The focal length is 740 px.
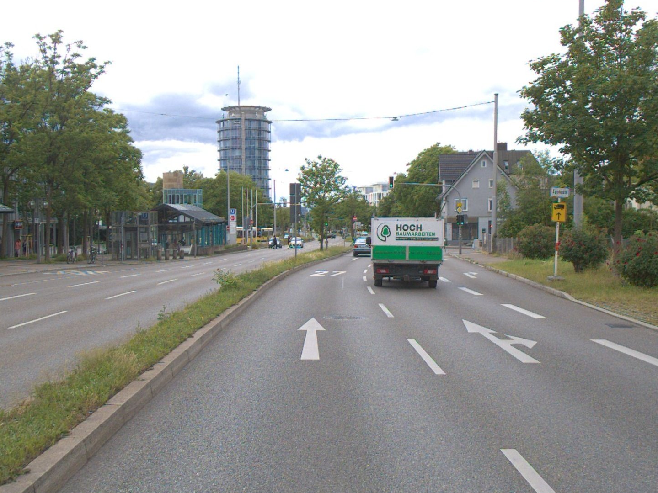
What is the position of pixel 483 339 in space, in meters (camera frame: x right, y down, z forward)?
(2.41, 1.39, 11.60)

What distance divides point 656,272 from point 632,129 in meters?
4.07

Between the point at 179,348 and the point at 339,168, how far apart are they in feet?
160

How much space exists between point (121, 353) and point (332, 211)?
183ft

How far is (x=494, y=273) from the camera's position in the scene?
3105 cm

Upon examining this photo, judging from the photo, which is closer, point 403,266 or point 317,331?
point 317,331

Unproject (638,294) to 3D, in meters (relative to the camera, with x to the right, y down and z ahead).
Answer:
(7.63, 1.14, 18.24)

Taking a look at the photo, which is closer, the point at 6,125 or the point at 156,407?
the point at 156,407

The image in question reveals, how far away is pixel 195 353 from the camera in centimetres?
928

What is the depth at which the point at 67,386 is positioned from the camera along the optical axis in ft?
21.3

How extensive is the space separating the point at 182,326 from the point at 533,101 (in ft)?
53.7

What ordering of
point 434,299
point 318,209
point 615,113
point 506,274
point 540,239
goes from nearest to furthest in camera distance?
point 434,299
point 615,113
point 506,274
point 540,239
point 318,209

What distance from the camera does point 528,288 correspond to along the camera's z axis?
22.3m

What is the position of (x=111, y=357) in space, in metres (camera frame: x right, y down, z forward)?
(-2.27, 1.10, 7.73)

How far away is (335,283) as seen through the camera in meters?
24.6

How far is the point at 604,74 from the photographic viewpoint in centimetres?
2134

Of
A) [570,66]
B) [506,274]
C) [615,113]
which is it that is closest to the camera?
[615,113]

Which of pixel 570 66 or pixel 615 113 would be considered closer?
pixel 615 113

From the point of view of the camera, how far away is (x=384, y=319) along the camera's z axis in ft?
46.4

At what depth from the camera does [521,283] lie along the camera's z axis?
2472 cm

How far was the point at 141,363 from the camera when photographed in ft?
24.8

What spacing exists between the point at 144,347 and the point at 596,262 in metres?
21.7

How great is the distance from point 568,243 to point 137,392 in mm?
23730
